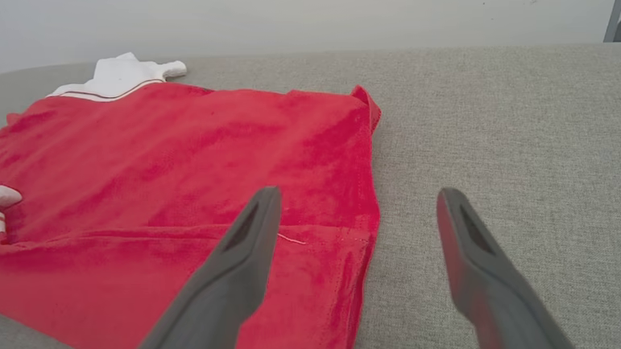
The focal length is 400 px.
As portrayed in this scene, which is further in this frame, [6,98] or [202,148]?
[6,98]

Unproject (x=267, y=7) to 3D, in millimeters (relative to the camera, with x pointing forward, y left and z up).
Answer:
(612, 66, 258)

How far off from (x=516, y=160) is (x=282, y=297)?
17.5 centimetres

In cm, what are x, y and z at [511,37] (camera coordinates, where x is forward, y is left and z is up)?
(53.5, -28.9, 19.8)

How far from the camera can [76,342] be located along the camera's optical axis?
0.801ft

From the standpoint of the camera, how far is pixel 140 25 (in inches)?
27.67

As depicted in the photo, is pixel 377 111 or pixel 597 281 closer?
pixel 597 281

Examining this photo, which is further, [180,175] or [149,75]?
[149,75]

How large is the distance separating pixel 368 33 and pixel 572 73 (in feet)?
1.119

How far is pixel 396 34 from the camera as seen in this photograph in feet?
1.917

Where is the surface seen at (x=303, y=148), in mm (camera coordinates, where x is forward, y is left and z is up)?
(273, 5, 18)

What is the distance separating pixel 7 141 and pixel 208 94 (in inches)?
8.08

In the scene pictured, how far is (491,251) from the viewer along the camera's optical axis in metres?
0.085

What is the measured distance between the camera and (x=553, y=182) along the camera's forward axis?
236mm

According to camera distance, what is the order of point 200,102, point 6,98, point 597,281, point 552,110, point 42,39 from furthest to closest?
point 42,39 → point 6,98 → point 200,102 → point 552,110 → point 597,281

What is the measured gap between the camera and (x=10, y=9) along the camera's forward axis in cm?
75.8

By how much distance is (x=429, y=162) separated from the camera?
27.0 cm

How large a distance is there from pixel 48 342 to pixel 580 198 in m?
0.338

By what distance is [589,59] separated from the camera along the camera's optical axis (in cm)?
32.2

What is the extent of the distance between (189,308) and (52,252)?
0.880 ft

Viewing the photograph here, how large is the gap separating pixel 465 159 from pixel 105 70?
0.430 m

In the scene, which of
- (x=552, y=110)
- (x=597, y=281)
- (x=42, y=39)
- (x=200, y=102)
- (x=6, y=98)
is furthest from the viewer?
(x=42, y=39)

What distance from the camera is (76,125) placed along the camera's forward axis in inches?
15.76
